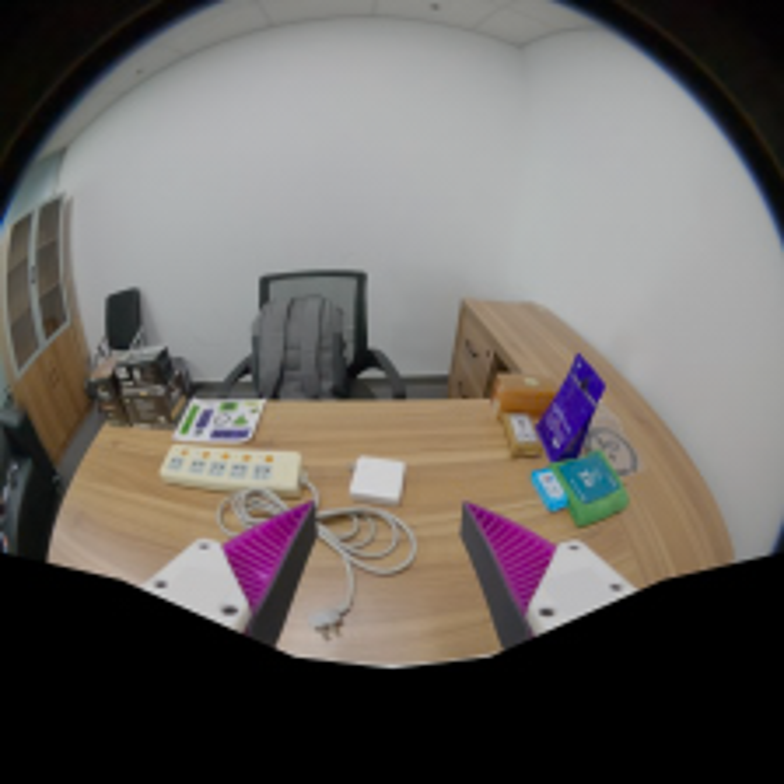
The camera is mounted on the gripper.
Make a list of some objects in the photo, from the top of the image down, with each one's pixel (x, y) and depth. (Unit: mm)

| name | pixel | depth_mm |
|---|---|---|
| black office chair | [348, 288] | 1085 |
| gray backpack | [299, 351] | 971 |
| wooden cabinet | [474, 355] | 1187 |
| brown cardboard box | [138, 369] | 444 |
| brown cardboard box | [512, 393] | 607 |
| brown cardboard box | [159, 407] | 493 |
| brown cardboard box | [519, 428] | 565 |
| white power strip | [197, 467] | 429 |
| white square box | [376, 481] | 461 |
| blue small box | [547, 484] | 464 |
| green box | [593, 491] | 436 |

